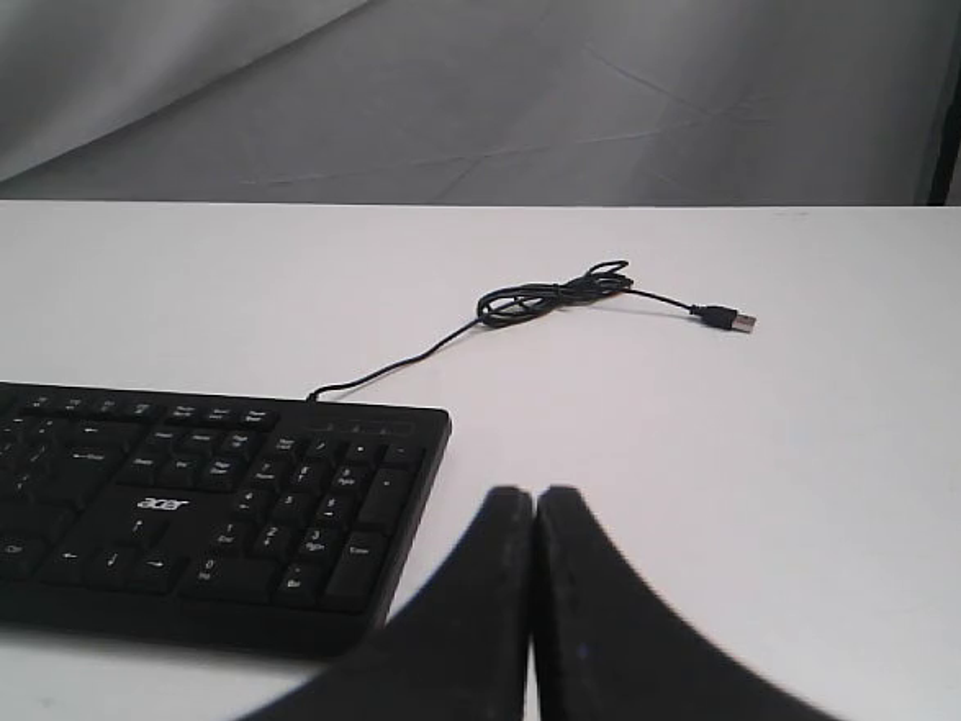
> Does the keyboard seen at (x=215, y=510) lie closer than 19 cm to the tips of the claw?
[A] Yes
[B] No
B
